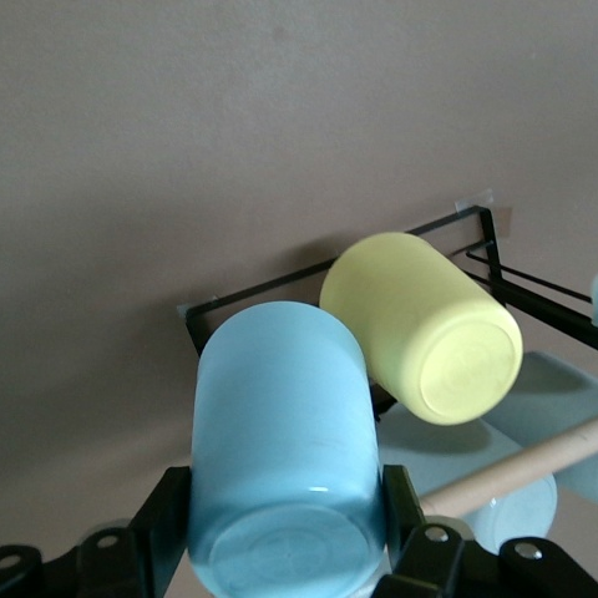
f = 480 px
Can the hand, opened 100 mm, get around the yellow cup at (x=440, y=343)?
yep
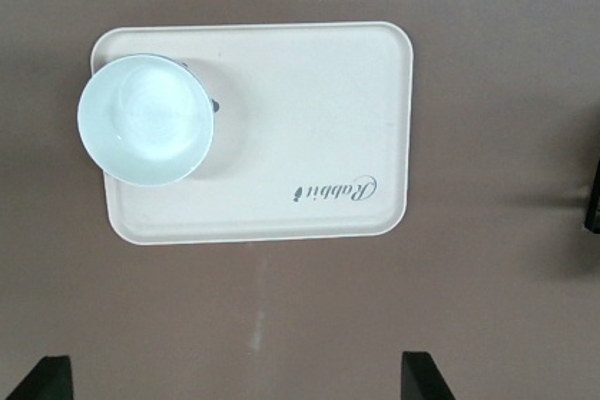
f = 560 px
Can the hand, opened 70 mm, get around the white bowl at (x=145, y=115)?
nope
